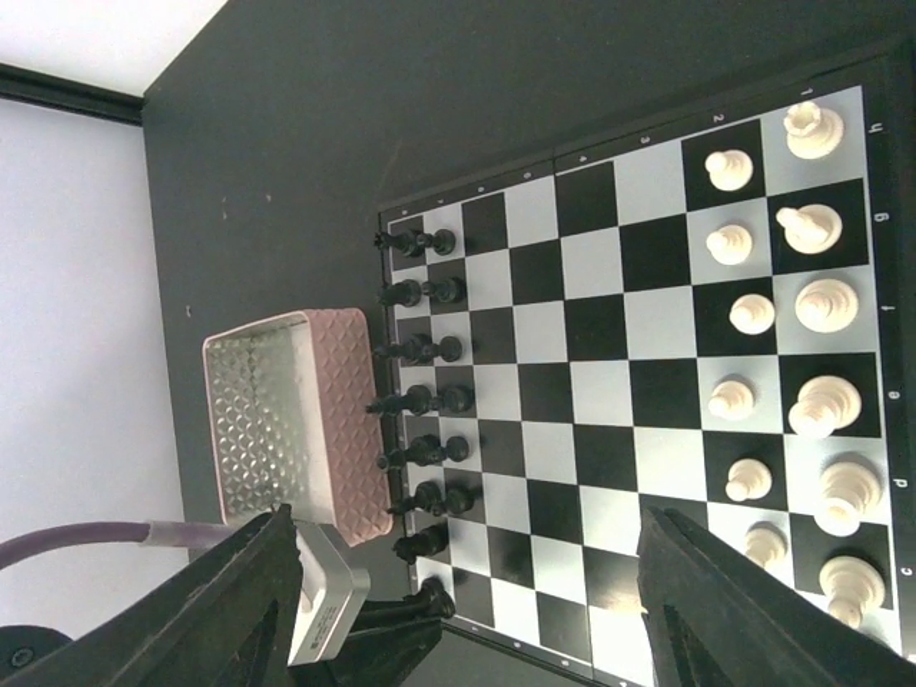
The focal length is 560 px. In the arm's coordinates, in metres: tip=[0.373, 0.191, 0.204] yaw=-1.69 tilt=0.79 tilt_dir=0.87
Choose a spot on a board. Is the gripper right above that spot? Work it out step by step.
Board: pixel (596, 332)
Going straight down, the gripper lands at: (745, 409)
Error right in the image ≈ -0.069 m
Error up in the image ≈ 0.030 m
Image right, in the arm's axes = (cos(yaw), sin(yaw)) = (cos(-1.69), sin(-1.69)) = (-0.119, -0.993)
Image up, in the arm's axes = (-sin(yaw), cos(yaw)) = (0.993, -0.119)
Move = error right · image right + error up · image up = -0.069 · (-0.119, -0.993) + 0.030 · (0.993, -0.119) = (0.038, 0.065) m
Goal = tip + move = (0.373, 0.191) + (0.038, 0.065) = (0.411, 0.256) m
Length of the move = √(0.038² + 0.065²) = 0.075 m
Lined up (within 0.02 m)? 0.075 ≥ 0.02, so no
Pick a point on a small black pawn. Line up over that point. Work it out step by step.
Small black pawn: pixel (431, 540)
Going straight down, the gripper lands at: (745, 409)
Error right in the image ≈ -0.181 m
Error up in the image ≈ -0.102 m
Image right, in the arm's axes = (cos(yaw), sin(yaw)) = (cos(-1.69), sin(-1.69)) = (-0.119, -0.993)
Image up, in the arm's axes = (-sin(yaw), cos(yaw)) = (0.993, -0.119)
Move = error right · image right + error up · image up = -0.181 · (-0.119, -0.993) + (-0.102) · (0.993, -0.119) = (-0.080, 0.192) m
Goal = tip + move = (0.373, 0.191) + (-0.080, 0.192) = (0.293, 0.383) m
Length of the move = √((-0.080)² + 0.192²) = 0.208 m
Already lined up (within 0.02 m)? 0.208 ≥ 0.02, so no
